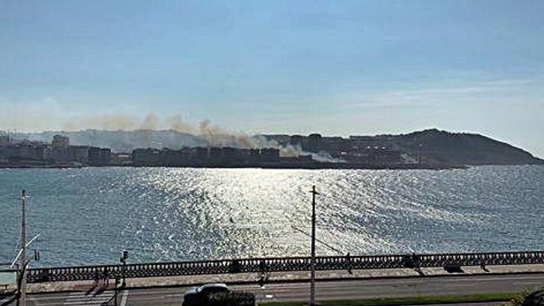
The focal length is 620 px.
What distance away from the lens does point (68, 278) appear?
42.2 m

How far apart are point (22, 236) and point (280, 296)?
1490 centimetres

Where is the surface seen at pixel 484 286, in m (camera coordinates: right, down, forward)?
(13.76, 8.63, 40.57)

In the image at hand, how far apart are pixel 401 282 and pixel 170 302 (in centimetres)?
1554

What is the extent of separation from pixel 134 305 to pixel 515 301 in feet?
66.5

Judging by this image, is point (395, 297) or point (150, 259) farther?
point (150, 259)

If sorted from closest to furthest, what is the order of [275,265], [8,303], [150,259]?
[8,303] < [275,265] < [150,259]

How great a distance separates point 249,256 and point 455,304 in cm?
4044

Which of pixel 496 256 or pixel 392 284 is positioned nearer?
pixel 392 284

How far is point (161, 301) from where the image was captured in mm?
35812

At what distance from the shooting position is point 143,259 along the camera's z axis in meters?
71.9

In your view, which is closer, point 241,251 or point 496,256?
point 496,256

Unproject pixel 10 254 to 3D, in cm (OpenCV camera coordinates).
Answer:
(-3092, 1203, 7328)

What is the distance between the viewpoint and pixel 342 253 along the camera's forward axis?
248 feet

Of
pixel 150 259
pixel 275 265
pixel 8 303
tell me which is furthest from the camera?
pixel 150 259

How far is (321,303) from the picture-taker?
3508cm

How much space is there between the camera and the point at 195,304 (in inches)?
1357

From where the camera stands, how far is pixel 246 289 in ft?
128

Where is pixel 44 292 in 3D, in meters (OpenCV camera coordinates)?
(-14.00, 8.59, 38.16)

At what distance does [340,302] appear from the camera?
3526 cm

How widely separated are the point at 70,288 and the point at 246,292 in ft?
37.8

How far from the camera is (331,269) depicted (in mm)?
45579

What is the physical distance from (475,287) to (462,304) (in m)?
5.47
